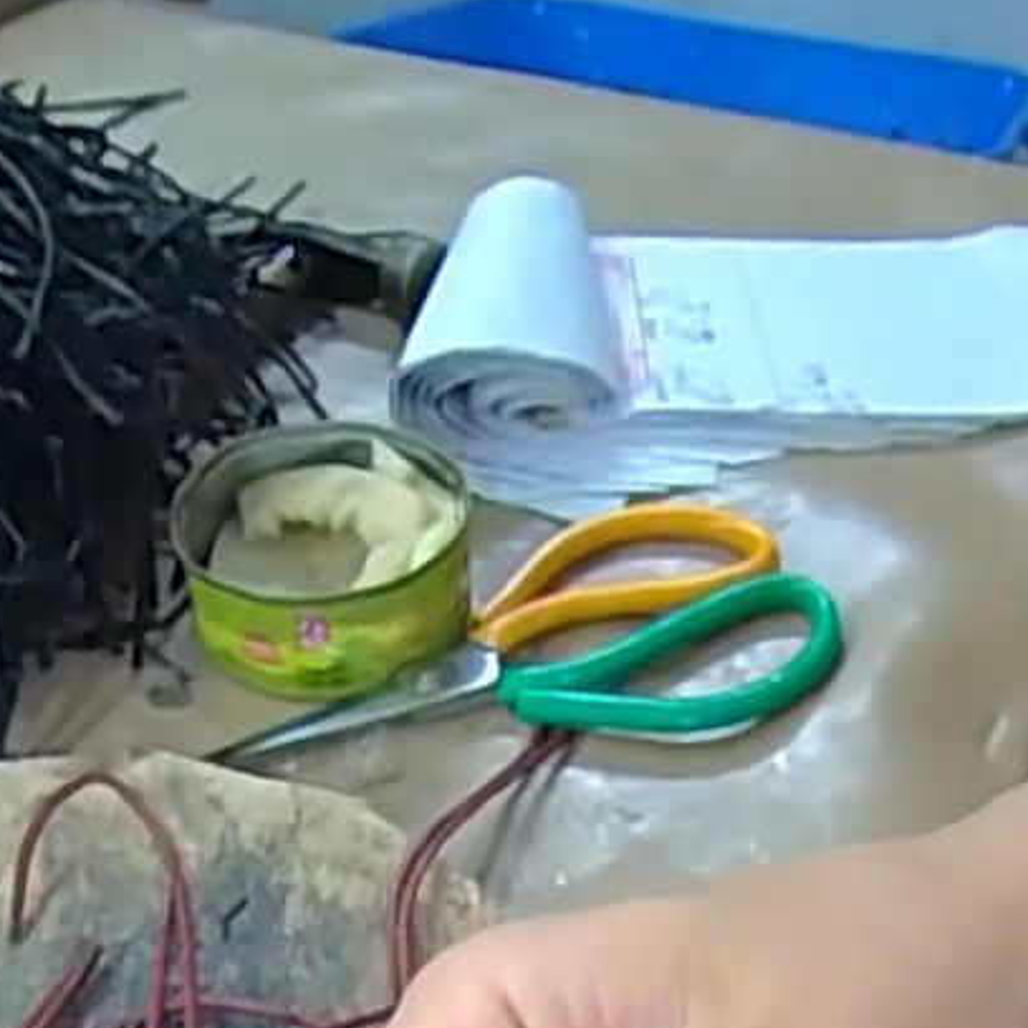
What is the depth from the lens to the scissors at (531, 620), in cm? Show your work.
Edges: (211, 757), (840, 620)
True size across the view ~ 19.0 cm
Size in the image = sqrt((840 - 211)**2 + (757 - 620)**2) = 644 px
Focal length ~ 1650 px
Distance = focal length * true size / size in the image = 1650 * 19.0 / 644 = 48.7 cm
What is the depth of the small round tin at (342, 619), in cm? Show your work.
Edges: (170, 540), (470, 540)
True size across the view ~ 8.8 cm
Size in the image = 470 - 170 = 300 px
Distance = focal length * true size / size in the image = 1650 * 8.8 / 300 = 48.4 cm
